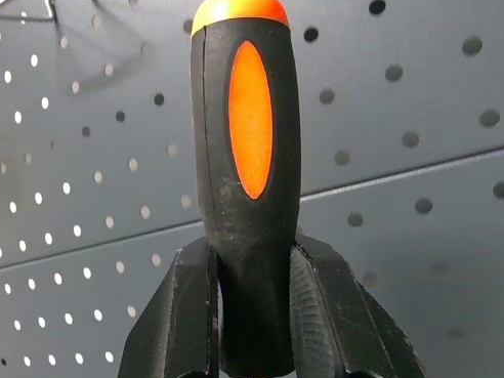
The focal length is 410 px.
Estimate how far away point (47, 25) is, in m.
0.225
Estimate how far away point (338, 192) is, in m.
0.173
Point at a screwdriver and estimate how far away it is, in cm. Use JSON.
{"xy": [244, 77], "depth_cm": 8.3}
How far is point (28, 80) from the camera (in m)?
0.240
